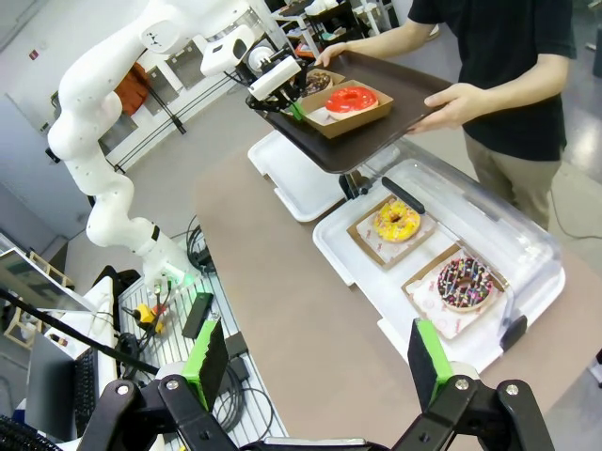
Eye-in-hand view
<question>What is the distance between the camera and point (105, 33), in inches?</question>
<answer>114.0</answer>
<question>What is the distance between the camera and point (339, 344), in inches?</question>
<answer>23.3</answer>
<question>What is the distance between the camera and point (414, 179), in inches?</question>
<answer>28.2</answer>
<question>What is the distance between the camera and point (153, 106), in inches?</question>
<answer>143.9</answer>
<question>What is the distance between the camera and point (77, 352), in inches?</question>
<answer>41.3</answer>
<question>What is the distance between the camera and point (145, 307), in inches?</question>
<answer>40.5</answer>
